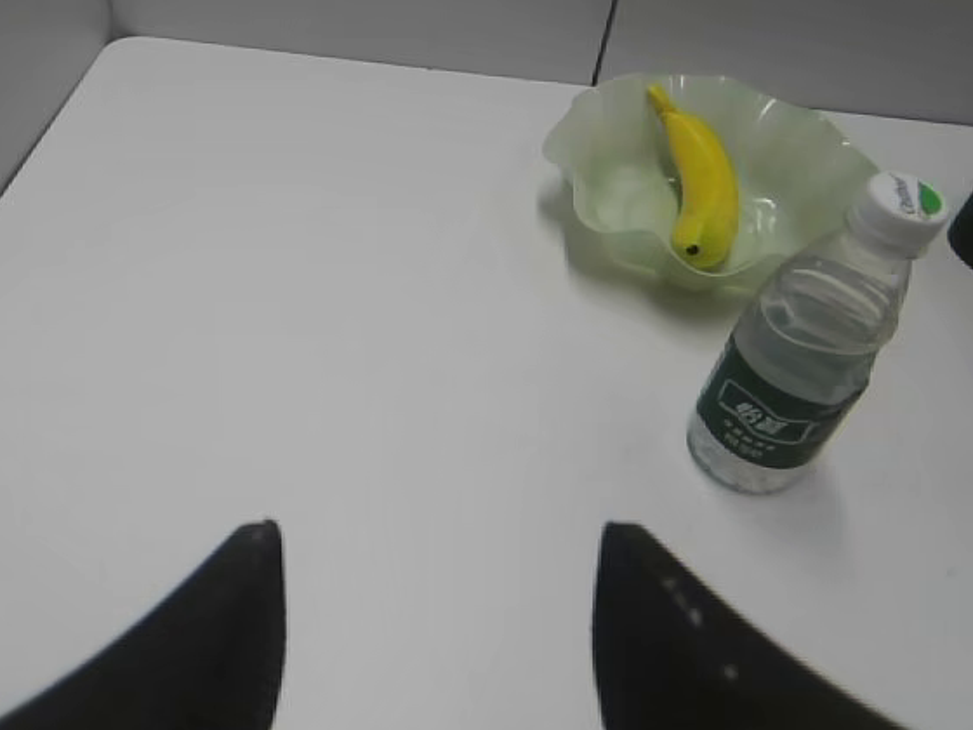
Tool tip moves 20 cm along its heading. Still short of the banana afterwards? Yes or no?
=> Yes.
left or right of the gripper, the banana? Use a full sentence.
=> With respect to the fingers, the banana is located on the right.
